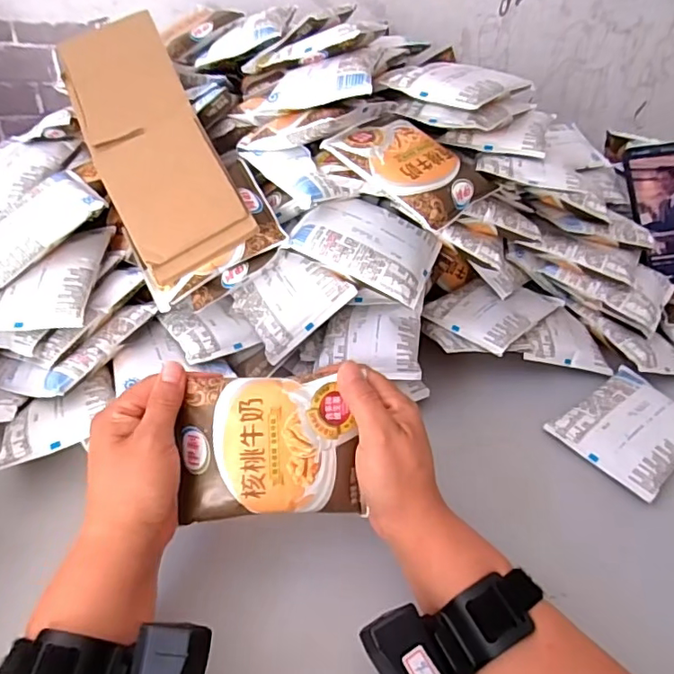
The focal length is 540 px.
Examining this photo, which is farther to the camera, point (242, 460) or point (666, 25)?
point (666, 25)

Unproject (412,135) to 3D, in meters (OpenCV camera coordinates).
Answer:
(0.065, -0.176, 0.468)

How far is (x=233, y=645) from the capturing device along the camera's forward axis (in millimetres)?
357

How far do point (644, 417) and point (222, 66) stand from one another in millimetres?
565

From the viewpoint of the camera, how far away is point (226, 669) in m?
0.347

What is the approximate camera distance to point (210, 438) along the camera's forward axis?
1.185 ft

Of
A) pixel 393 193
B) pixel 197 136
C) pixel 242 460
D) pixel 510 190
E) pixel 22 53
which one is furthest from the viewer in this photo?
pixel 22 53

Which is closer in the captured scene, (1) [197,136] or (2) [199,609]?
(2) [199,609]

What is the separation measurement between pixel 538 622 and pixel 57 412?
381 millimetres

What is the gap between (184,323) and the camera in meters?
0.507

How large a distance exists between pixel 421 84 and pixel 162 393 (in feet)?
1.151

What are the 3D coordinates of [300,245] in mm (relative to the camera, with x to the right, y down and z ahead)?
(-32, -80, 471)

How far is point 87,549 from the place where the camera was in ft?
0.994

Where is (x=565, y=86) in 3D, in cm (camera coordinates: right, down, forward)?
(37.1, -40.6, 87.0)

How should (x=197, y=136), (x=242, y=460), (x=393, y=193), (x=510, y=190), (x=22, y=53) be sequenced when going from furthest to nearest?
1. (x=22, y=53)
2. (x=510, y=190)
3. (x=197, y=136)
4. (x=393, y=193)
5. (x=242, y=460)

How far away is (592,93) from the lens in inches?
34.65

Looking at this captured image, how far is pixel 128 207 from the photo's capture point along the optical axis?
0.481 meters

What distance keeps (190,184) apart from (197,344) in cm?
14.3

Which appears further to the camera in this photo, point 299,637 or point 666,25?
point 666,25

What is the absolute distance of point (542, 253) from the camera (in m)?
0.563

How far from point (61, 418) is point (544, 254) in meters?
0.485

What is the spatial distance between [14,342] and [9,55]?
53.2cm

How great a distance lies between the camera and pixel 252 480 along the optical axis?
1.170ft
